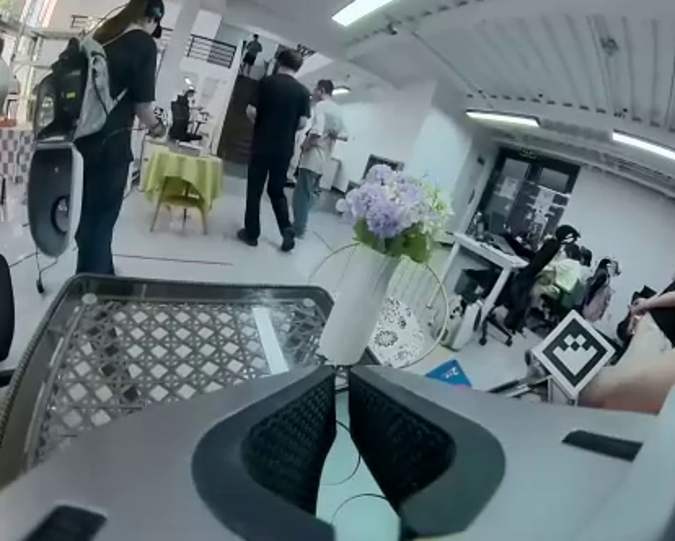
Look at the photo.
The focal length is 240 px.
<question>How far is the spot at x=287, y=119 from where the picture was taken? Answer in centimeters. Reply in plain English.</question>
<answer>The depth of the spot at x=287, y=119 is 180.0 cm.</answer>
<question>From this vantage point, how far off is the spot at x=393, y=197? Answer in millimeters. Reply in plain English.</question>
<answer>Relative to the camera, the spot at x=393, y=197 sits at a depth of 284 mm.</answer>
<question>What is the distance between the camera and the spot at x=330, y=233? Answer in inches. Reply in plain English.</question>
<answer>The spot at x=330, y=233 has a depth from the camera of 130.7 in.</answer>
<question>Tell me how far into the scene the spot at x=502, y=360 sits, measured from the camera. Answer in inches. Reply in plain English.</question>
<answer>From the viewpoint of this photo, the spot at x=502, y=360 is 68.3 in away.</answer>
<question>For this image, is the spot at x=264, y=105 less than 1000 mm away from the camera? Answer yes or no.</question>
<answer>no</answer>
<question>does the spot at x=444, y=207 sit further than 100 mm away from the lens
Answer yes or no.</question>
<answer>yes</answer>
